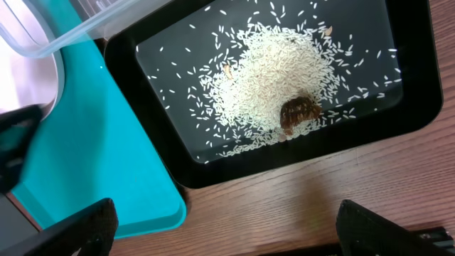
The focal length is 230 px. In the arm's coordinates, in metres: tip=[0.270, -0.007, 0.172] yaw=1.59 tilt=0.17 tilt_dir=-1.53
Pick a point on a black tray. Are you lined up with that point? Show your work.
Black tray: pixel (411, 110)
Spot straight below the gripper: (254, 93)
Gap right in the image ≈ 0.149 m
Gap up in the image ≈ -0.004 m
Image right, in the arm's axes = (cos(yaw), sin(yaw)) = (cos(1.59), sin(1.59)) = (-0.019, 1.000)
Image up, in the arm's axes = (-sin(yaw), cos(yaw)) = (-1.000, -0.019)
Move = gap right · image right + gap up · image up = 0.149 · (-0.019, 1.000) + (-0.004) · (-1.000, -0.019) = (0.001, 0.149) m
Target = tip + move = (0.270, -0.007) + (0.001, 0.149) = (0.271, 0.142) m
Length of the move = √(0.001² + 0.149²) = 0.149 m
Lined up (within 0.02 m)? 0.149 ≥ 0.02, so no
